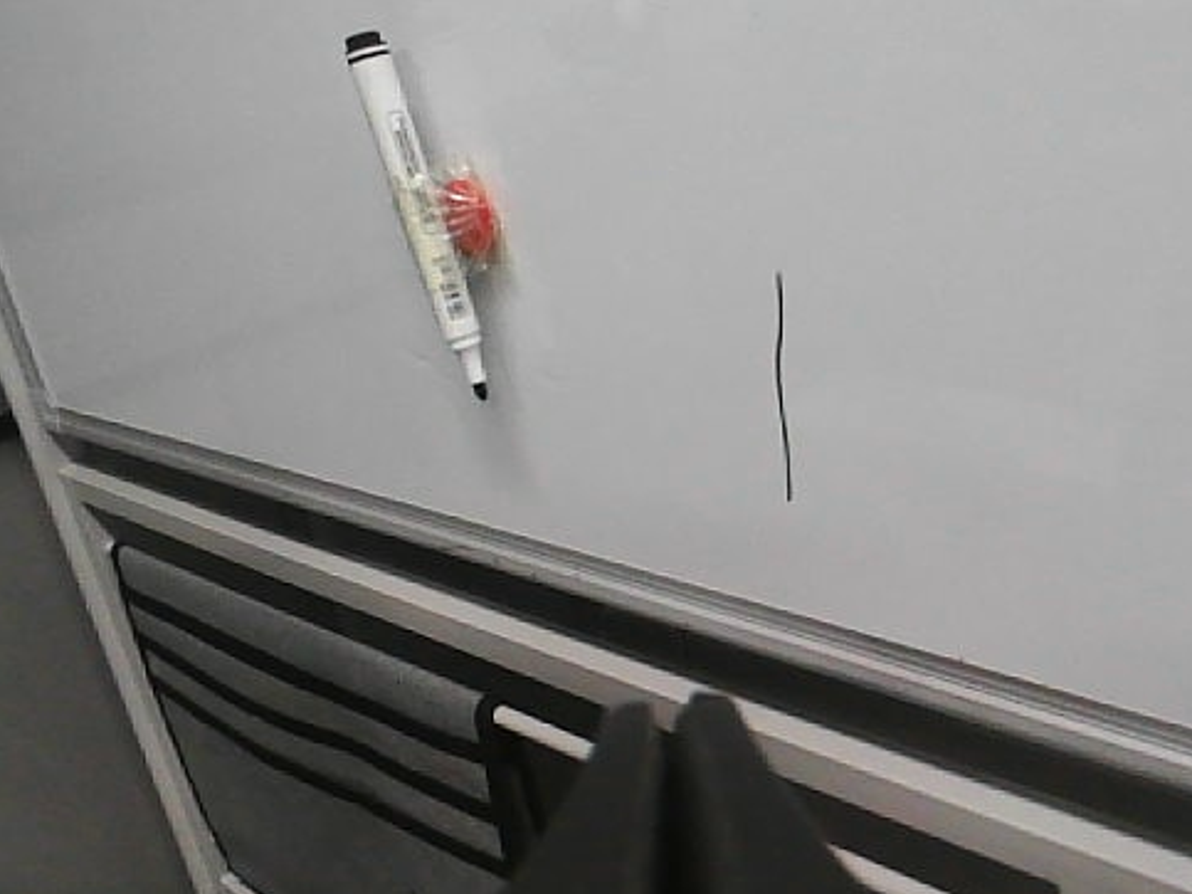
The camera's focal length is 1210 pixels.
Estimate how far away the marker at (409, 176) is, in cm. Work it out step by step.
True size ≈ 13.8 cm
Endpoints: (363, 34), (482, 398)
Size in pixels = √((482 − 363)² + (398 − 34)²) = 383 px
Distance = focal length × true size ÷ size in pixels = 1210 × 13.8 ÷ 383 = 43.6 cm
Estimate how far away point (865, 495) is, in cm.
38.4
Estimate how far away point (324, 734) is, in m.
0.713
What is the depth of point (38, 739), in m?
0.982
